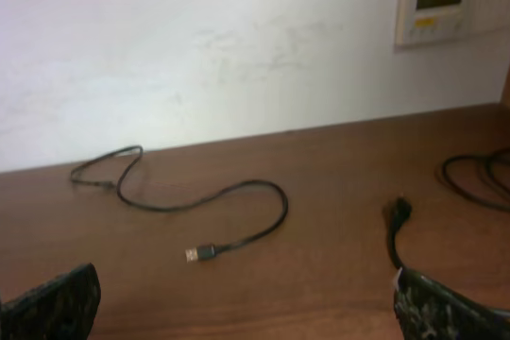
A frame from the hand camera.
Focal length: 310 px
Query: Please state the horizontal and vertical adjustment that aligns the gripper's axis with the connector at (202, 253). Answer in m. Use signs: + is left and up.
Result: (0.05, -0.16)
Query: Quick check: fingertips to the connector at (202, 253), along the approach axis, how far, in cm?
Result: 20
